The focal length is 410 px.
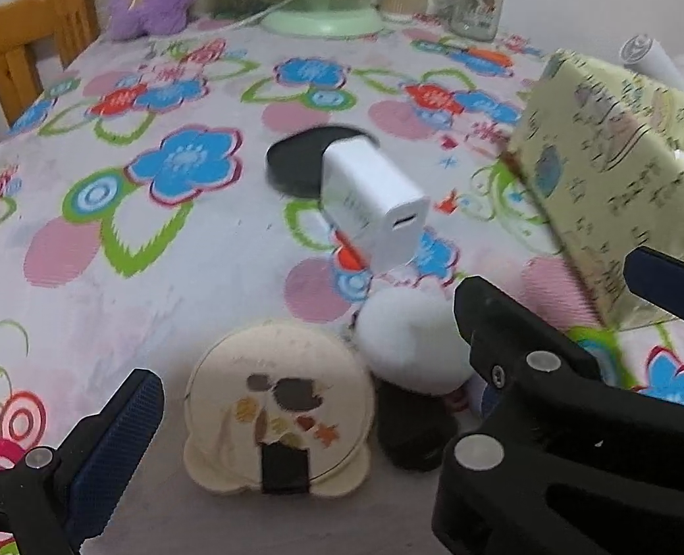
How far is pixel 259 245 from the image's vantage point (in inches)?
8.37

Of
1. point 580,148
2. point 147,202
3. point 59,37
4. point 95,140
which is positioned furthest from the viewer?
point 59,37

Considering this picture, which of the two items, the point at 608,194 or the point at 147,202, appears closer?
the point at 608,194

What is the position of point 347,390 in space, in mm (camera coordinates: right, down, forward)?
(3, 45, 157)

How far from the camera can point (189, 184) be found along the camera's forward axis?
9.51 inches

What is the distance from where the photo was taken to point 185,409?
0.476ft

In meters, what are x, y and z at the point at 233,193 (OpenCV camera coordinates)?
(-0.066, -0.052, 0.239)

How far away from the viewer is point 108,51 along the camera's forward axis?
1.367ft

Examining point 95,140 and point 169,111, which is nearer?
point 95,140

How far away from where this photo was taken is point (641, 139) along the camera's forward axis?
148 mm

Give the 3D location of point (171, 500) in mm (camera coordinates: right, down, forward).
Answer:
(-63, 86, 128)

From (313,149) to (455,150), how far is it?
0.115 meters

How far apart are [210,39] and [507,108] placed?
366mm

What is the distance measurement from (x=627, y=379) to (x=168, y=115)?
377 millimetres

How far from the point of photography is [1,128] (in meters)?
0.550

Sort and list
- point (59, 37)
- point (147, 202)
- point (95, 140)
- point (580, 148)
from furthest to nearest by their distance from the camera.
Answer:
point (59, 37) → point (95, 140) → point (147, 202) → point (580, 148)

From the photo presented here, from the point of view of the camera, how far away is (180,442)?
0.472ft

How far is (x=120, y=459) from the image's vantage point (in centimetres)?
7.9

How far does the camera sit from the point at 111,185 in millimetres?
239

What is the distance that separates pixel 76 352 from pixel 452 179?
24.9 cm

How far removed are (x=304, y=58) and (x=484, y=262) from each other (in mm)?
309

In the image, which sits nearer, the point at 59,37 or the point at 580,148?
the point at 580,148
